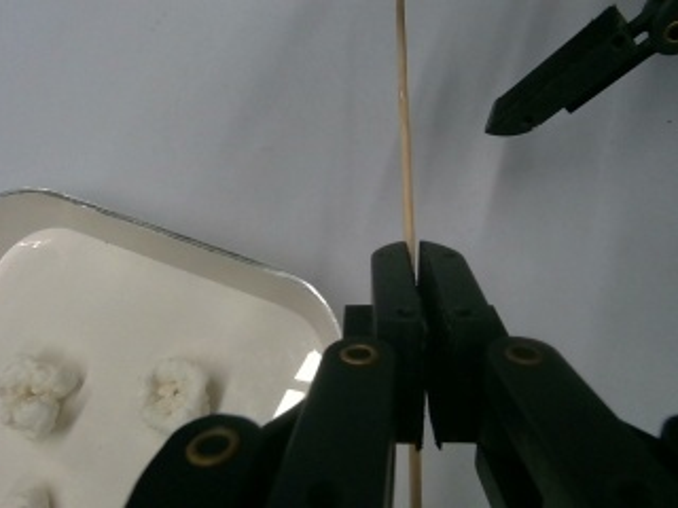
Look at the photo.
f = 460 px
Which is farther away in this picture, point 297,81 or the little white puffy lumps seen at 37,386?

point 297,81

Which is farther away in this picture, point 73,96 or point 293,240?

point 73,96

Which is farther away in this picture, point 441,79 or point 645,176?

point 441,79

